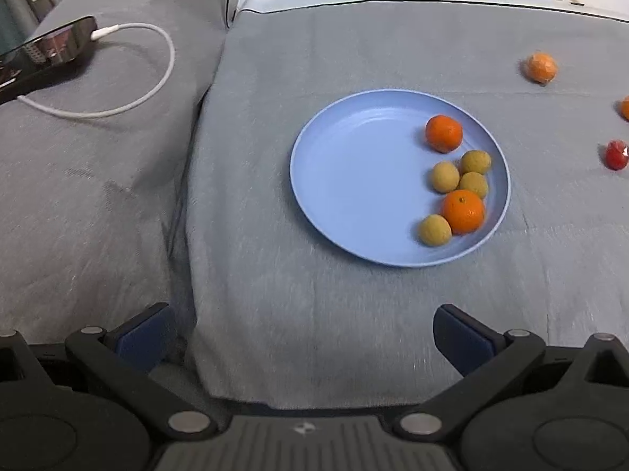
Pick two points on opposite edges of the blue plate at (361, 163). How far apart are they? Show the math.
Actual size ≈ 19.8 cm
Edge pixels: (293, 147), (506, 208)
Size in pixels = √((506 - 293)² + (208 - 147)²) = 222 px
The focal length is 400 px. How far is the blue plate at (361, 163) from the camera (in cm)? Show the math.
Distance = focal length × actual size / size in pixels = 400 × 19.8 / 222 = 35.7 cm
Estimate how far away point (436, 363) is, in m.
0.272
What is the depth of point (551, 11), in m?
0.495
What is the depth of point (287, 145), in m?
0.391
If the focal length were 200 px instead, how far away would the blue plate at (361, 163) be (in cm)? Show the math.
Distance = focal length × actual size / size in pixels = 200 × 19.8 / 222 = 17.8 cm
